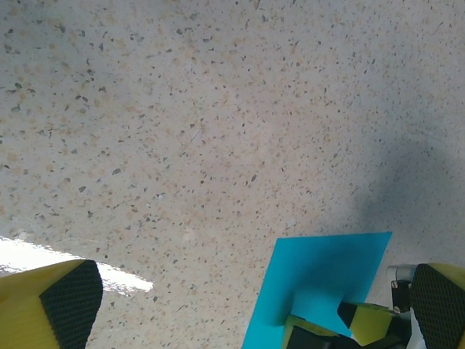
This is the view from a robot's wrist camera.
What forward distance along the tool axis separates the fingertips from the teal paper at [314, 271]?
About 0.165 meters, forward only.
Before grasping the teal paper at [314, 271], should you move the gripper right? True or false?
True
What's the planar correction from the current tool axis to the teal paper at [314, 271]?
Move 0.058 meters to the right and 0.171 meters down.
